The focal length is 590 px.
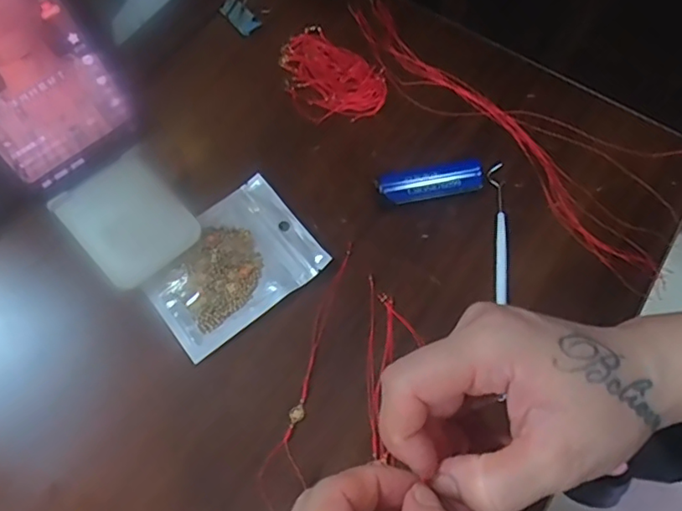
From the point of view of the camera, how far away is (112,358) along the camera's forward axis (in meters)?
0.36

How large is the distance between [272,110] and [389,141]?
3.51 inches

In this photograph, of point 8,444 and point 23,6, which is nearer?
point 23,6

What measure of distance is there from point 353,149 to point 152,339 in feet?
0.62

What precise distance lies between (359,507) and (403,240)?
0.21m

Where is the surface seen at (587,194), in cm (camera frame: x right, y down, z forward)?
(17.2, -4.2, 41.1)

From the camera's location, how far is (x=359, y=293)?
37.9 centimetres

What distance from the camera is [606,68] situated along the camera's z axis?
703 mm

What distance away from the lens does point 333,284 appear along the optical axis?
37.9 centimetres

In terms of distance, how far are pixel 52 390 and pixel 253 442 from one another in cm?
12.4

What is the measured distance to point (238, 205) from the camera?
15.74 inches

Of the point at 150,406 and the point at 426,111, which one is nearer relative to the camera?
the point at 150,406

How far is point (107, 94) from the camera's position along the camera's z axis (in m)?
0.34

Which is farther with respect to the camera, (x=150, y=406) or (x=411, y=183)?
(x=411, y=183)

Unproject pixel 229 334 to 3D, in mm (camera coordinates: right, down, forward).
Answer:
(-69, 49, 365)

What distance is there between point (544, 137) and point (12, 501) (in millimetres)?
408

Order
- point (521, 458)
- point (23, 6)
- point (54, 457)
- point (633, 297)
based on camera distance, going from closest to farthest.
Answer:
point (521, 458) < point (23, 6) < point (54, 457) < point (633, 297)

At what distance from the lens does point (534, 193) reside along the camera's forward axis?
1.348 ft

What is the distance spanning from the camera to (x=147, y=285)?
0.37 metres

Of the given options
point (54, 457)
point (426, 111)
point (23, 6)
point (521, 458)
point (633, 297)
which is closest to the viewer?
point (521, 458)

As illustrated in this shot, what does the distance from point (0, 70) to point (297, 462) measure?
10.36 inches

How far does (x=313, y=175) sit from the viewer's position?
0.41 metres

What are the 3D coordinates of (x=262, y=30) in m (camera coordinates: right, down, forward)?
(-0.062, -0.178, 0.465)
